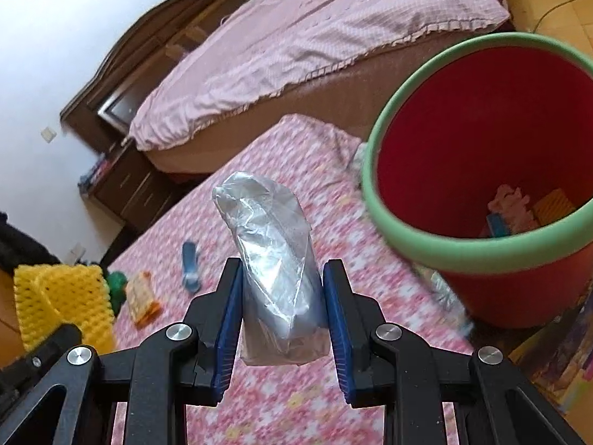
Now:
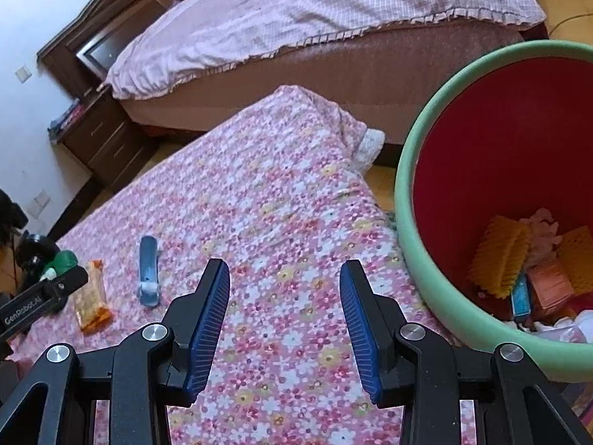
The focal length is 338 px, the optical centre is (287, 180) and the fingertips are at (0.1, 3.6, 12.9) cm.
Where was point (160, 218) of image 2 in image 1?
[196, 230]
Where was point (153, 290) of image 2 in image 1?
[194, 279]
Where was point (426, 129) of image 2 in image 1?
[384, 128]
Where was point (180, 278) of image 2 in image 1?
[215, 266]
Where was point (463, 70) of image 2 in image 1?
[412, 76]
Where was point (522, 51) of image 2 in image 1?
[460, 49]
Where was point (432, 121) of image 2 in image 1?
[388, 121]
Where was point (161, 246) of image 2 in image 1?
[199, 249]
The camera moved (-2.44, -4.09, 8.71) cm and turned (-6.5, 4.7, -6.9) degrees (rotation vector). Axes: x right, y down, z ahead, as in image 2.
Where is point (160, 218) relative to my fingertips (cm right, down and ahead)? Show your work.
Match in image 1: (196, 230)
Lens distortion: small
Without the rotation = (196, 230) rotated by (6.5, -4.7, 6.9) degrees = (163, 179)
Disparity in y = 179 − 218 = -39 px
Pixels from centre = 179 − 180 = -1 px
Depth = (focal length × move down − pixels from centre × move ahead) / disparity = (338 × (-4.09) − (-1) × 8.71) / (-39) = (-1382.42 − (-8.71)) / (-39) = -1373.71 / (-39) = 35.2 cm
Right of the camera ≈ -13.9 cm
Down from the camera ≈ 4.1 cm
Offset = (right, down, depth) − fingertips = (-13.9, 4.1, 35.2) − (0.1, 3.6, 12.9) = (-14.0, 0.5, 22.3) cm
Would the fingertips close on that exact spot? no
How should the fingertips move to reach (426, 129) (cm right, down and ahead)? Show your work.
Match in image 1: (384, 128)
Lens distortion: too large to triangulate
Estimated depth ≈ 22.7 cm
Right of the camera ≈ 10.0 cm
Down from the camera ≈ -3.7 cm
Offset = (right, down, depth) − fingertips = (10.0, -3.7, 22.7) − (0.1, 3.6, 12.9) = (9.9, -7.3, 9.8) cm
Would the fingertips close on that exact spot? no
